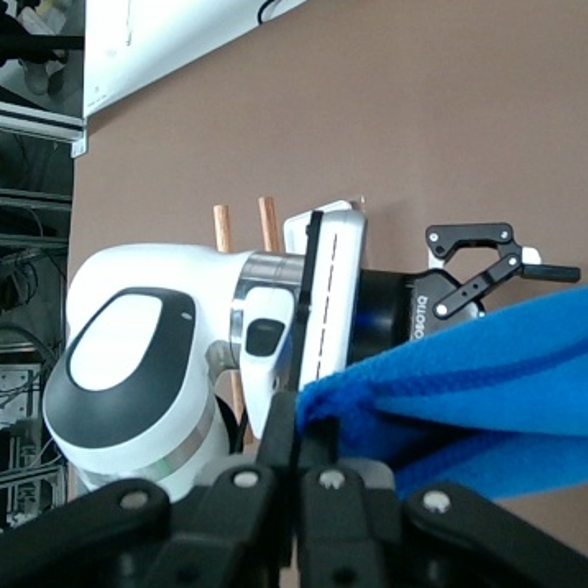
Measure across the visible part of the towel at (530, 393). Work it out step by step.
Actual size ≈ 5.4 cm
Edges: (513, 305), (549, 491)
Size in pixels = sqrt((549 - 513)^2 + (491 - 305)^2) = 189 px
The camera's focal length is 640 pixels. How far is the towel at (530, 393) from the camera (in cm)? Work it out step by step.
Distance = focal length * actual size / size in pixels = 640 * 5.4 / 189 = 18.3 cm
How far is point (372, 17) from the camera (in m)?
0.75
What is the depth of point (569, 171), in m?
0.57
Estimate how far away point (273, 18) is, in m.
0.87
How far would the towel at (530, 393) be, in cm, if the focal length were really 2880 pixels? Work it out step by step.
Distance = focal length * actual size / size in pixels = 2880 * 5.4 / 189 = 82.3 cm
